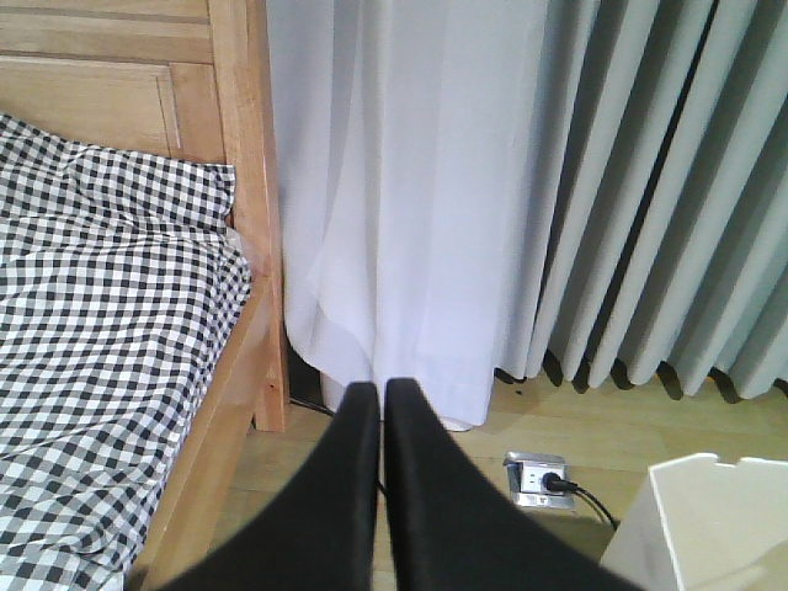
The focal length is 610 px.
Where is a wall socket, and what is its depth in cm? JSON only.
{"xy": [526, 468], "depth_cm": 119.6}
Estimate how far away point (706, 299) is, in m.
1.295
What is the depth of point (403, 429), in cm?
9.6
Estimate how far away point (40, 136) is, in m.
0.901
